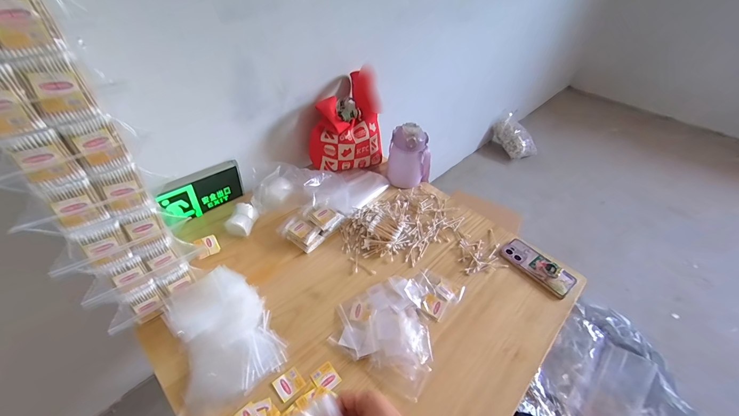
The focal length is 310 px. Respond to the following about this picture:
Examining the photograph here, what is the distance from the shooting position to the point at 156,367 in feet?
1.730

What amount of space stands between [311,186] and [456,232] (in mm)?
384

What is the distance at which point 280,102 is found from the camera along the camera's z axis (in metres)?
0.857

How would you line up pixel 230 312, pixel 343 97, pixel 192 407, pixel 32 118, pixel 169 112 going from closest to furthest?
1. pixel 32 118
2. pixel 192 407
3. pixel 230 312
4. pixel 169 112
5. pixel 343 97

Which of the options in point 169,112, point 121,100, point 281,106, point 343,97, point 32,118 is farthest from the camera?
point 343,97

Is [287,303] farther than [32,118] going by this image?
Yes

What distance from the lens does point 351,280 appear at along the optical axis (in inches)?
26.82

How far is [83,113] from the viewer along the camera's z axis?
392 mm

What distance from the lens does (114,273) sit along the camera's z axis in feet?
1.649

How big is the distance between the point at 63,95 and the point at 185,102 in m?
0.383

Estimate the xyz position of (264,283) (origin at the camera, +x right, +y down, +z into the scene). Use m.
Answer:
(-0.220, 0.159, 0.658)

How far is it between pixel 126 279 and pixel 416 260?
550mm

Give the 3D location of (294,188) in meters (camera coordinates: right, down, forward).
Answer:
(-0.191, -0.051, 0.797)

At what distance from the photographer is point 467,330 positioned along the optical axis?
1.960 ft

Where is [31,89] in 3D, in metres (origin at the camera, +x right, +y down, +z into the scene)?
(-0.380, -0.133, 0.352)

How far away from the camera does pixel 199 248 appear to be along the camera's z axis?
68.9 centimetres

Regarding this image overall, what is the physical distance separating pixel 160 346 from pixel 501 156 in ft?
6.940

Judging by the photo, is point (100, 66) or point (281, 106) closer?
point (100, 66)

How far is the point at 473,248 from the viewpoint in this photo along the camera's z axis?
0.759 metres

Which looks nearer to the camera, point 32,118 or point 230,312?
point 32,118

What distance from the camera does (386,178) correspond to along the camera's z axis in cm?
92.5

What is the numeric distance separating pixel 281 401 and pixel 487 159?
1.975 m

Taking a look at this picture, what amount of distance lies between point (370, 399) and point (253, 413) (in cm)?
22.7
